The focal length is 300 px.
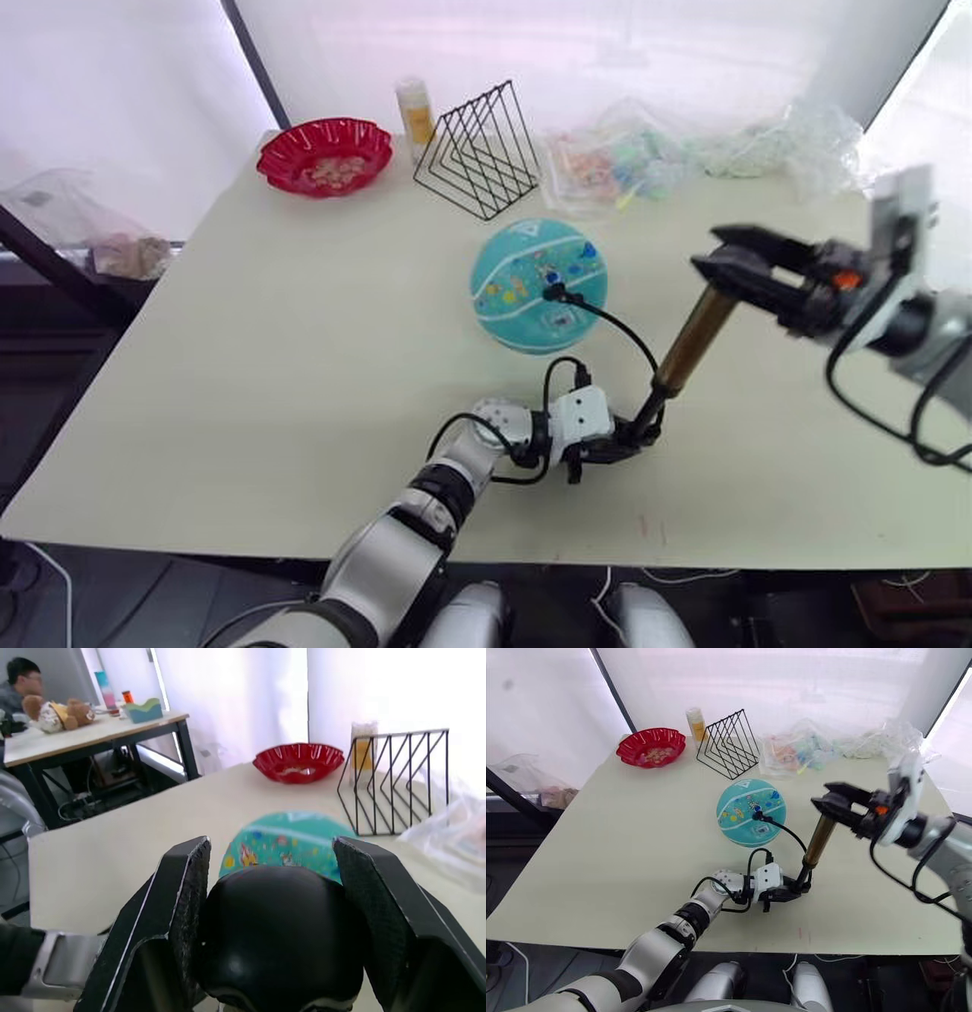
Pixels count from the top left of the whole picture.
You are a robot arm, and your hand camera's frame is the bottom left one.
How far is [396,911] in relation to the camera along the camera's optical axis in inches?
2.41

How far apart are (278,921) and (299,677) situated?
42.33 inches

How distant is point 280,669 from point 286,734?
0.747 ft

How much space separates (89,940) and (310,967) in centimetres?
31.8

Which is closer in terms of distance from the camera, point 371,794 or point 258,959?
point 258,959

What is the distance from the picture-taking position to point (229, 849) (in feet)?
1.090

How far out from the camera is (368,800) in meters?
0.637

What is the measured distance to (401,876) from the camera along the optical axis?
67mm

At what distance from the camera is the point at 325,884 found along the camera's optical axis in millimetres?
81

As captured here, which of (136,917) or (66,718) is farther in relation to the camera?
(66,718)

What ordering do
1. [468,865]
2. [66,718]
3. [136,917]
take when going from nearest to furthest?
[136,917] → [468,865] → [66,718]

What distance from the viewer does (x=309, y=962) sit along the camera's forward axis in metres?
0.063

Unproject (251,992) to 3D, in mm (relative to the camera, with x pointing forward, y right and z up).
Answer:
(62, 2, -34)

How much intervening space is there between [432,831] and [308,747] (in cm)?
49.5

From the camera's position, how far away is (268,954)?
0.064 m

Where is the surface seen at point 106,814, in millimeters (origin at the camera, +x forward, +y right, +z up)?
(804, -370, 38)

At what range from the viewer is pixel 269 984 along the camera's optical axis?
0.202 ft

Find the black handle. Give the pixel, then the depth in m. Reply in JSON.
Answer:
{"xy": [280, 937], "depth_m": 0.066}
